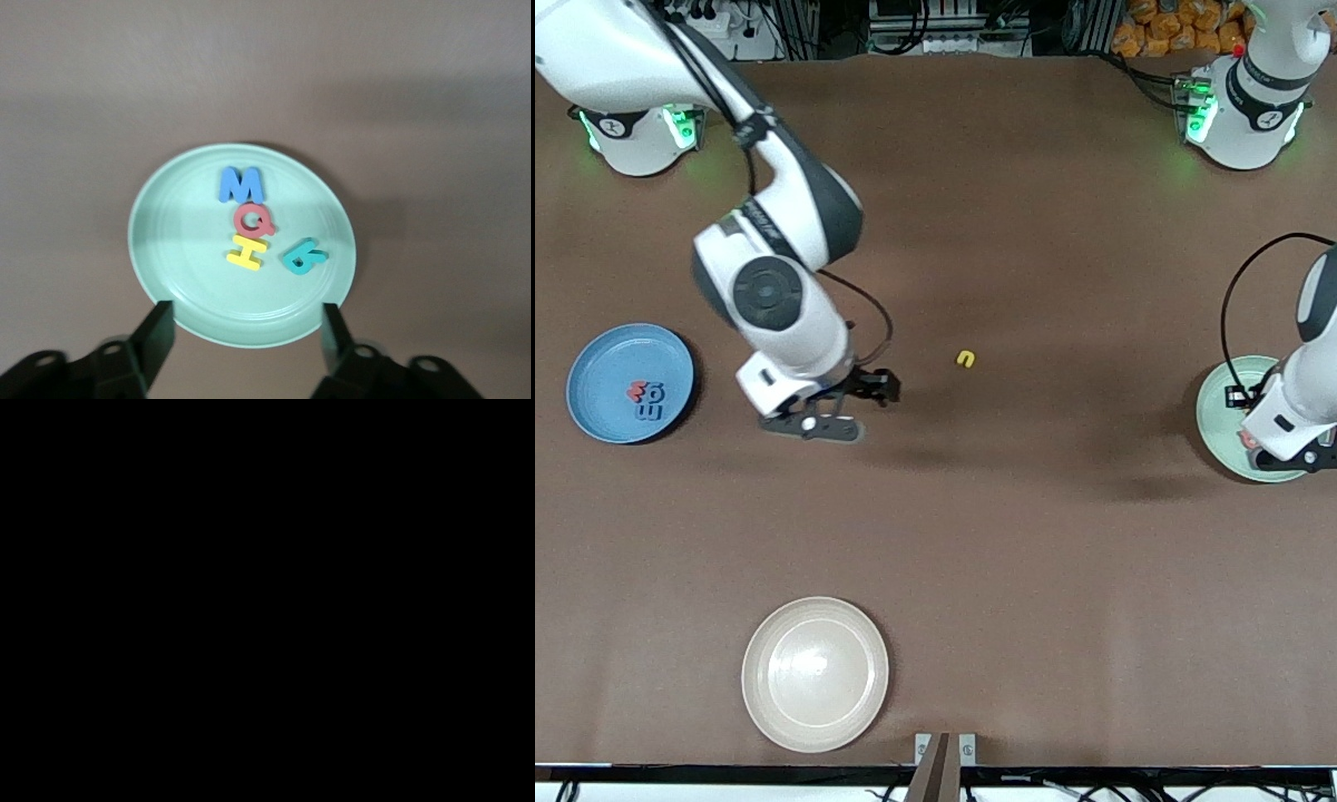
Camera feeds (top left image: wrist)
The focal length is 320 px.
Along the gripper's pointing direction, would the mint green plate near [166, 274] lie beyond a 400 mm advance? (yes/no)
No.
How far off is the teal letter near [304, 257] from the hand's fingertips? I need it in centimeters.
13.4 cm.
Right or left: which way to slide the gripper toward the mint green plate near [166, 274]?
Left.
